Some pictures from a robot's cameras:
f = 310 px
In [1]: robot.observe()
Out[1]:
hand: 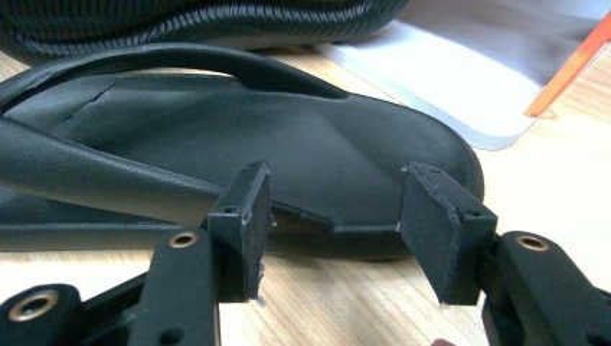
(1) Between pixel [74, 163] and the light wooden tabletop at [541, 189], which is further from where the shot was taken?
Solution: That's the light wooden tabletop at [541, 189].
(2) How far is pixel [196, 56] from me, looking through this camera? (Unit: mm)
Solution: Roughly 170mm.
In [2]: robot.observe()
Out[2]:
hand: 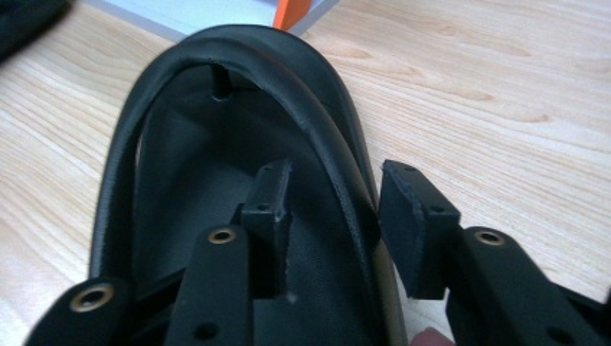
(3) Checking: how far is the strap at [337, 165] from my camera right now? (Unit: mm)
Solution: 91mm.
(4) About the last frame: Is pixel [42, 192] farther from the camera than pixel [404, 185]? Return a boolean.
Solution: true
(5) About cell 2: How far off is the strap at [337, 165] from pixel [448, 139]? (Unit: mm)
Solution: Looks like 116mm.
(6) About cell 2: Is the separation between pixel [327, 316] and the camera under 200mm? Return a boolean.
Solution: true
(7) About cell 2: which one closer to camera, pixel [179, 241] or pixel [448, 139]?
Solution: Pixel [179, 241], by the look of it.
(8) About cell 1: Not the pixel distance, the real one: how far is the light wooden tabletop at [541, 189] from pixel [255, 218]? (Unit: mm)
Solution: That's roughly 159mm.
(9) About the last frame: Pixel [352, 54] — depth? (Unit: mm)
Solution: Pixel [352, 54] sits about 225mm away.
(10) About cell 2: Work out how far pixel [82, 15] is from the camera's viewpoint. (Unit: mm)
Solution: Roughly 265mm from the viewpoint.
